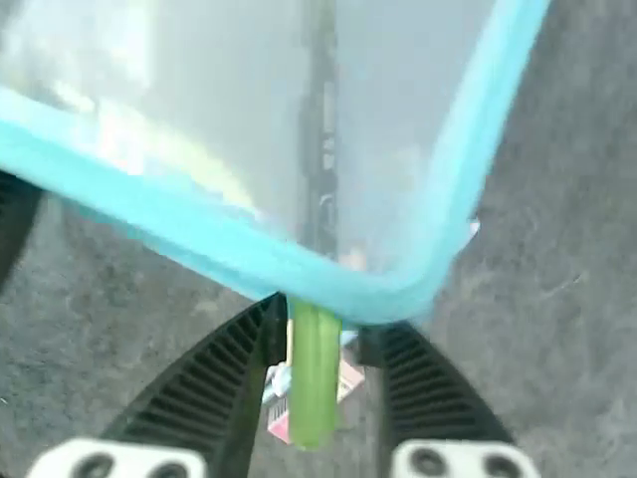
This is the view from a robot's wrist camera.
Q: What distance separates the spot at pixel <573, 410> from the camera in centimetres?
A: 26.0
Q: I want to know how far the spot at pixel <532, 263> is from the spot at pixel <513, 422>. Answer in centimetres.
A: 9.7
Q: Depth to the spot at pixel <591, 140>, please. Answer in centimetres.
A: 21.9
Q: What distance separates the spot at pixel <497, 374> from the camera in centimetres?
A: 25.4
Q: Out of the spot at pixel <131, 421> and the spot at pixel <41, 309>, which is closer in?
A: spot at pixel <131, 421>
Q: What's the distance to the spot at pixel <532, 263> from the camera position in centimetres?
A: 23.6
